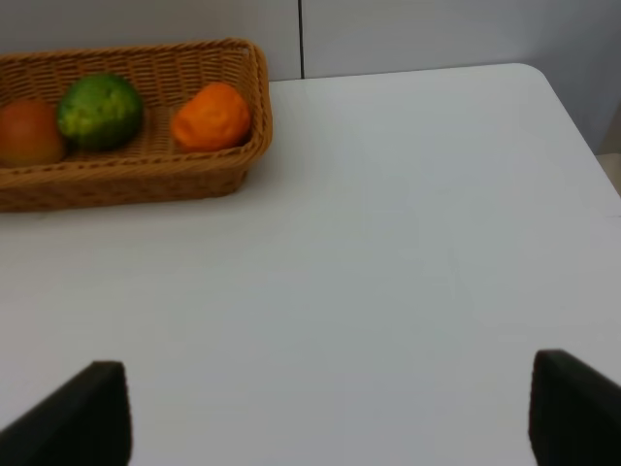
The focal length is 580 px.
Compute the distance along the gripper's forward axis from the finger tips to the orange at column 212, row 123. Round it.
41 cm

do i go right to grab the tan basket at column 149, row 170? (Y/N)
N

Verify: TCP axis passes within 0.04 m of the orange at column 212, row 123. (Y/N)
N

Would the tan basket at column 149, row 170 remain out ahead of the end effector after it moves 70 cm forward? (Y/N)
N

